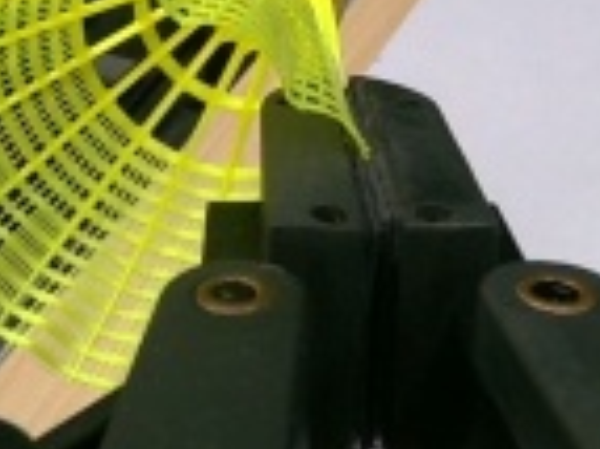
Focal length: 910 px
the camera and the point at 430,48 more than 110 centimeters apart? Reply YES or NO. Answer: NO
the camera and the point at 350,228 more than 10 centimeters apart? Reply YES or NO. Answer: NO
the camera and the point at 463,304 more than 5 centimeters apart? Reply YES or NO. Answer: YES
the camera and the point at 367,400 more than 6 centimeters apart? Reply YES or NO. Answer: YES
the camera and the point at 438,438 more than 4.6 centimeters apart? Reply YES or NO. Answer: YES
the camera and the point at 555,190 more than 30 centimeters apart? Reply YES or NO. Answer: YES
